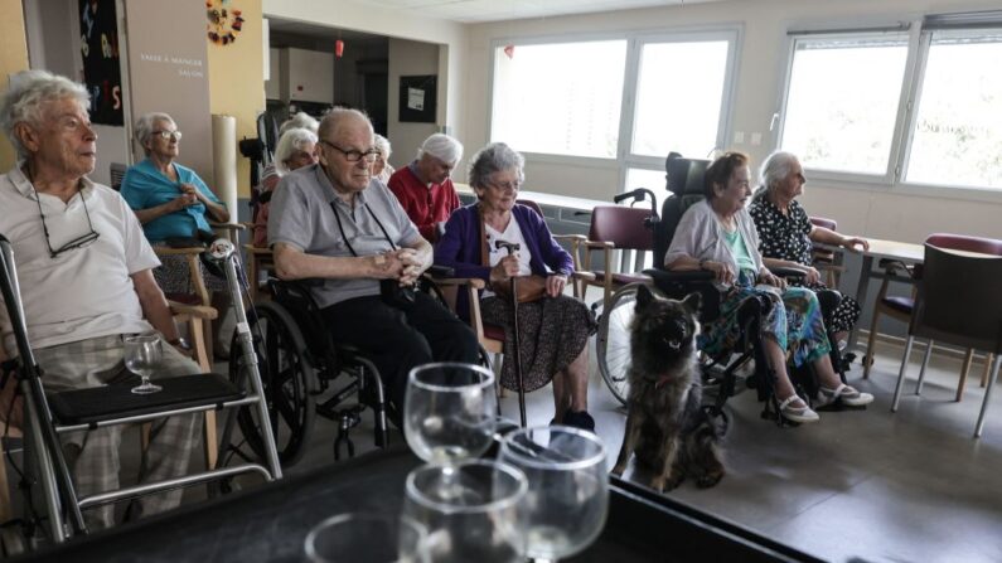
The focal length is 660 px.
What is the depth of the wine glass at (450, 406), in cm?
83.3
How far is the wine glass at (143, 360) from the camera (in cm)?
160.4
